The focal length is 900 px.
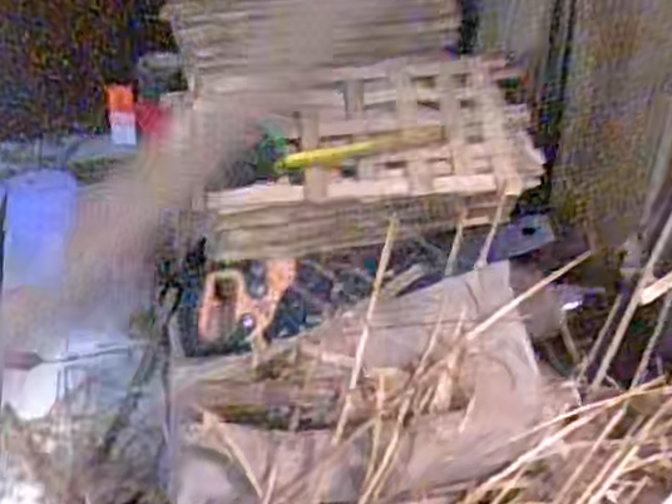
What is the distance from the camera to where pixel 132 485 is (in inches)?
40.30

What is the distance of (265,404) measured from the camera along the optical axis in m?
0.908

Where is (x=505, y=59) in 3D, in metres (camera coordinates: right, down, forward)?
(0.219, -0.249, 1.164)

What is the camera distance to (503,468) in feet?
2.900

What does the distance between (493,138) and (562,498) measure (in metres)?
0.418

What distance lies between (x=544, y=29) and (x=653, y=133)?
0.192 metres

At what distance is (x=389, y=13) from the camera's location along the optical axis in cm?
115.8

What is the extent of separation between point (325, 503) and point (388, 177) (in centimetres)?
37.2

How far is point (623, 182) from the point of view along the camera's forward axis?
1139 mm

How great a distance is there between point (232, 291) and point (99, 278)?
0.259 meters

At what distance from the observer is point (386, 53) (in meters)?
1.167

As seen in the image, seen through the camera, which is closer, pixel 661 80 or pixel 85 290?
pixel 661 80

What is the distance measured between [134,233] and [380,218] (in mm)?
374

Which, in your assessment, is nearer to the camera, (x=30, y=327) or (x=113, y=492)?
(x=113, y=492)

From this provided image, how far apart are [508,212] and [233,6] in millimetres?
439

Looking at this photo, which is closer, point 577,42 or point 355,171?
point 355,171

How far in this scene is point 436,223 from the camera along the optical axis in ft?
3.328

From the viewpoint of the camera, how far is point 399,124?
1098mm

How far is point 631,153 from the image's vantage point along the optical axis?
112.5 centimetres

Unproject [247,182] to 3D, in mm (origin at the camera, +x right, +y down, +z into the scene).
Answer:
(-101, -79, 1029)

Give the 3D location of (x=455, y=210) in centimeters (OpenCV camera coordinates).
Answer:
(13.5, -4.7, 101.5)

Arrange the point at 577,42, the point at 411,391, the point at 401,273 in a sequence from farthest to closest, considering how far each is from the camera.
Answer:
the point at 577,42, the point at 401,273, the point at 411,391

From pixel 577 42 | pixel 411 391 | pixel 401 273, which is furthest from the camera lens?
pixel 577 42
